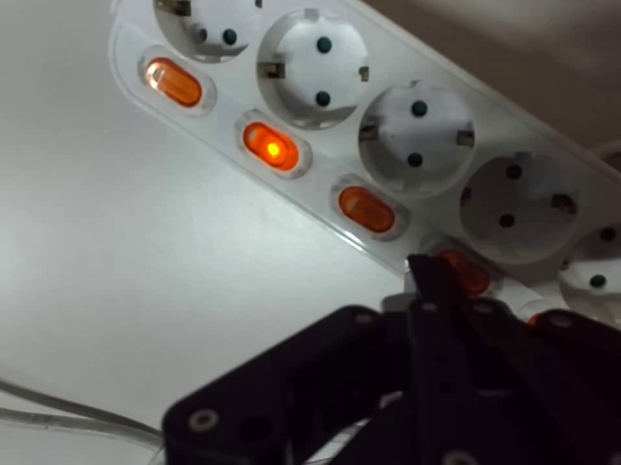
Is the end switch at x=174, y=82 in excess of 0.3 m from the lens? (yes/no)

No

